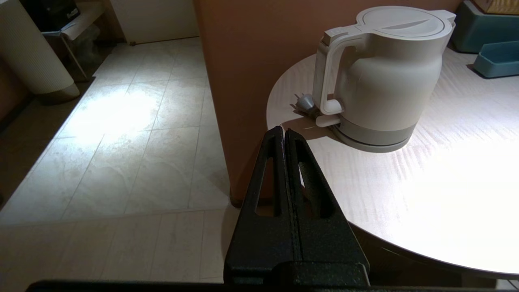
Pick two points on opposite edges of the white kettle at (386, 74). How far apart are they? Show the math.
Physical size ≈ 16.9 cm
Opposite edges: (316, 54), (433, 88)
Size in pixels = √((433 - 316)² + (88 - 54)²) = 122 px
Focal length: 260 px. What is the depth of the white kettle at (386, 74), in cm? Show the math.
Distance = focal length · physical size / size in pixels = 260 · 16.9 / 122 = 36.0 cm
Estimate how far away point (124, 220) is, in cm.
119.4
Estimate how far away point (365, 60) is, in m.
0.35
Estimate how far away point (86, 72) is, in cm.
216.1
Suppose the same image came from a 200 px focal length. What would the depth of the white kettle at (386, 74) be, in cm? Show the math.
Distance = focal length · physical size / size in pixels = 200 · 16.9 / 122 = 27.7 cm
